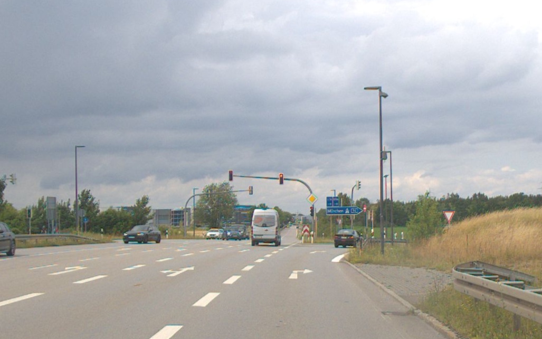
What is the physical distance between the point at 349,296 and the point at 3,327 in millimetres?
8392

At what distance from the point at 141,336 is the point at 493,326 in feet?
16.0

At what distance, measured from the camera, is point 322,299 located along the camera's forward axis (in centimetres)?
1826

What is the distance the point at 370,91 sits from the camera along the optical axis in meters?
35.6

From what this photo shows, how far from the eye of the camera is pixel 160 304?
1709cm

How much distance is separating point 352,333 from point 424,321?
178cm

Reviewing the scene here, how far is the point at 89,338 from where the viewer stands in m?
11.8

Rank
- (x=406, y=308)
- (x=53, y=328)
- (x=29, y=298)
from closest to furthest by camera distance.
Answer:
(x=53, y=328) < (x=406, y=308) < (x=29, y=298)

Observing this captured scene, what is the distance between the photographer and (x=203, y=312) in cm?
1541

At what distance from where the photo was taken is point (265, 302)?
17.4 meters

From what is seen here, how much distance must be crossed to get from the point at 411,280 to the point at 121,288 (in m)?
8.64

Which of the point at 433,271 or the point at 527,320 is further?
the point at 433,271

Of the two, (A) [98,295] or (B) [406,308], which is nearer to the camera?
(B) [406,308]

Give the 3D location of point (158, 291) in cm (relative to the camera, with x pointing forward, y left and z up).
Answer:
(2004, 264, -273)

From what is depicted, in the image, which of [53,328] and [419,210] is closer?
[53,328]

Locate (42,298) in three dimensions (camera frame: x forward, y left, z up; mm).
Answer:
(18284, 4862, -2608)

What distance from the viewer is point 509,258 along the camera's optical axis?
27.7 metres

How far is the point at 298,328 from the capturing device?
13175mm

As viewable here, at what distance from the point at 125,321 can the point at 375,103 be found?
23.5 metres

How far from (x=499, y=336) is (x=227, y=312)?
232 inches

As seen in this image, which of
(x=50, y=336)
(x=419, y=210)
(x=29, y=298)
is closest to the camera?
(x=50, y=336)

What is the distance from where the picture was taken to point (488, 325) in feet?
37.4

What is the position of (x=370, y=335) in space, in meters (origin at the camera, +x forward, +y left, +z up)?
(12.21, -1.45, -2.30)
